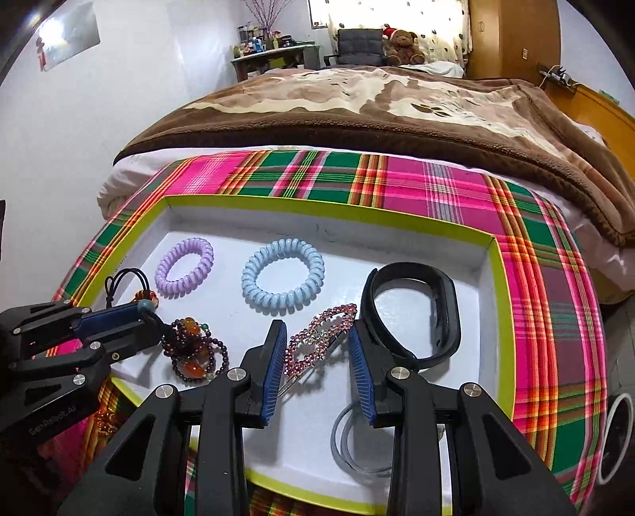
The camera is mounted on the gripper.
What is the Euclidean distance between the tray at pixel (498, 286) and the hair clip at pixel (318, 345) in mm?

My estimate is 106 mm.

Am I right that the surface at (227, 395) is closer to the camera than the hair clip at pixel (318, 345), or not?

Yes.

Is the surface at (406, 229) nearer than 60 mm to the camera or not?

No.

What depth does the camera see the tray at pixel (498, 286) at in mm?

Roughly 108 mm from the viewpoint.

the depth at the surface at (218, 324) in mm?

That's 141 mm.

